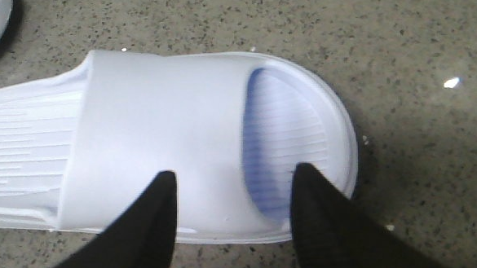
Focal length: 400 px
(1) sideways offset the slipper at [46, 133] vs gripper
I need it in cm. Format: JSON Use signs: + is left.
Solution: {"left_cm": 10.4}
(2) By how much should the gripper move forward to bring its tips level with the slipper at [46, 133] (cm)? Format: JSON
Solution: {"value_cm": 10.2}
